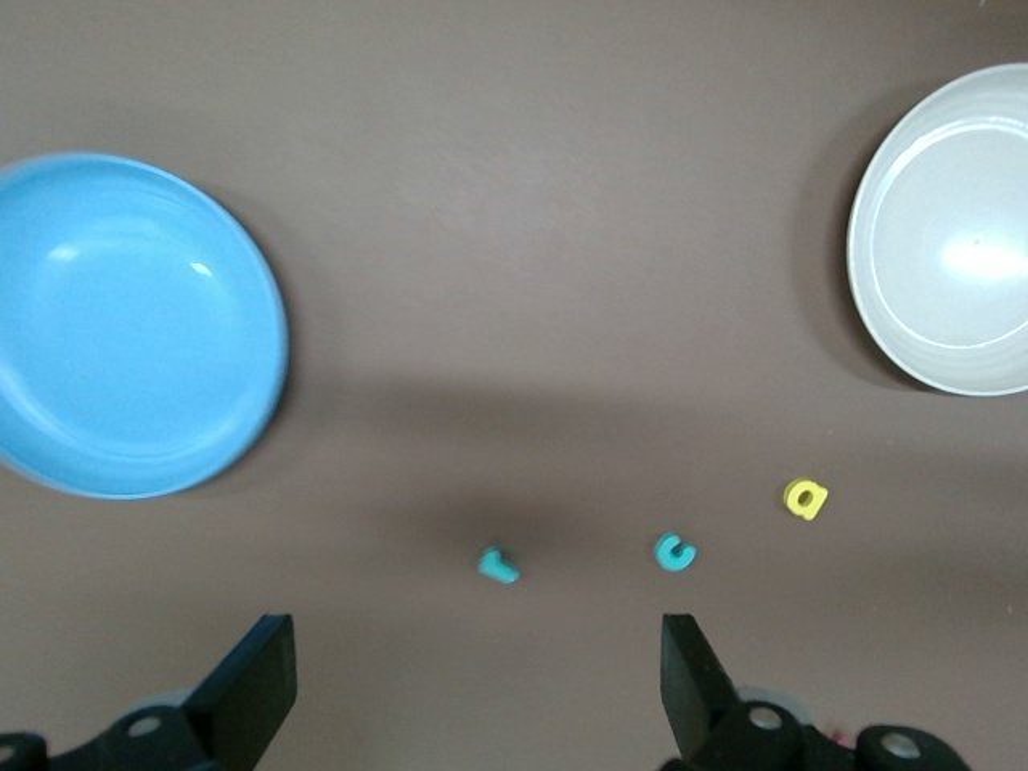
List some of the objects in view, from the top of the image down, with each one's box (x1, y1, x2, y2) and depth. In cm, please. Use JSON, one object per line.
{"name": "white plate", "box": [848, 64, 1028, 395], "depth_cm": 39.4}
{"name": "blue plate", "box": [0, 154, 288, 498], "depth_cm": 37.6}
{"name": "yellow plastic letter", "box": [784, 479, 829, 520], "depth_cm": 42.3}

